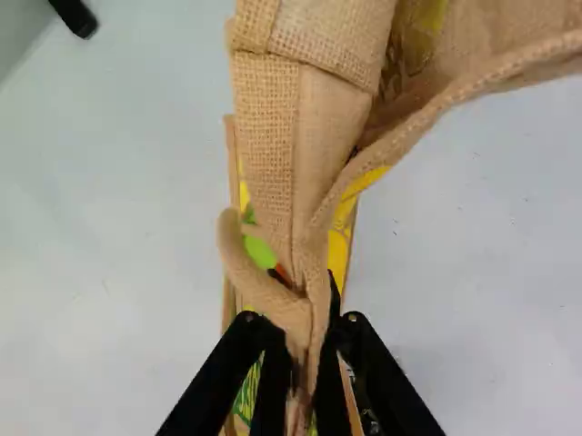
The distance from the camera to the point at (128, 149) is 24.2 inches.
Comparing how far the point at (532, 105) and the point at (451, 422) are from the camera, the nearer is the point at (532, 105).
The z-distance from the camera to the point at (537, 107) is 22.8 inches.
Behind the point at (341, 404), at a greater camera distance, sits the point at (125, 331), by 25.4 inches.
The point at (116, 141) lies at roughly 24.1 inches from the camera.
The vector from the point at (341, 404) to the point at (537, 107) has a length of 36.1 inches.
